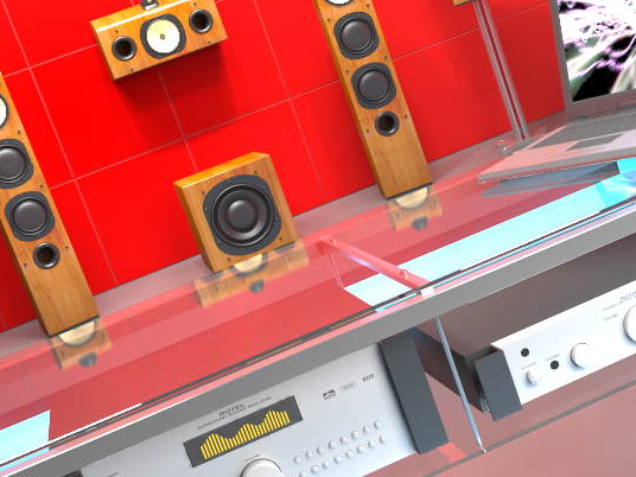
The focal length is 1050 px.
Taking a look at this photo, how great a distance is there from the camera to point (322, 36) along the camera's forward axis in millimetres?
4664

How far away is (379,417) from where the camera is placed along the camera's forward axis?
1.21m

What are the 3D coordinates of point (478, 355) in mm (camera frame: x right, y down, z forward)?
(191, 139, 1253)

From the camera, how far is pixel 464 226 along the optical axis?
4.48 ft

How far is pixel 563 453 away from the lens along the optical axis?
220 cm

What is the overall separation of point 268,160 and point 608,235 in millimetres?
2904

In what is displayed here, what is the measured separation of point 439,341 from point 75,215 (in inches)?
134

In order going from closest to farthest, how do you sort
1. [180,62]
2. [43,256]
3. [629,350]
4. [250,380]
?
[250,380], [629,350], [43,256], [180,62]

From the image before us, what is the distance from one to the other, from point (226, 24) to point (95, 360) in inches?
133

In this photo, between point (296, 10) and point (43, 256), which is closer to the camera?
point (43, 256)

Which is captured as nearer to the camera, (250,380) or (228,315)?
(250,380)

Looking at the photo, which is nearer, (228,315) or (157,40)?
(228,315)

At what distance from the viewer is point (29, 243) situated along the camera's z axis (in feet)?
12.9

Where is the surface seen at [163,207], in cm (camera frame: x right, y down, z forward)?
(-67, -14, 459)

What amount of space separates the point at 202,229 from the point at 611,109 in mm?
2528

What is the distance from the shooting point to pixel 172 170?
4.58 meters

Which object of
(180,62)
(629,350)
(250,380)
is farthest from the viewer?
(180,62)

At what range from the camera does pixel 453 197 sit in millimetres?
1568

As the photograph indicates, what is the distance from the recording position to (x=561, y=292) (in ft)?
4.43

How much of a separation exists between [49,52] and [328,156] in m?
1.28

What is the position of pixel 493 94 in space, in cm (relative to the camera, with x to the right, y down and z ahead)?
(81, -67, 488)

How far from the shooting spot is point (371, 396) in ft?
3.96

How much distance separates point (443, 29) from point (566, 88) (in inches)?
124
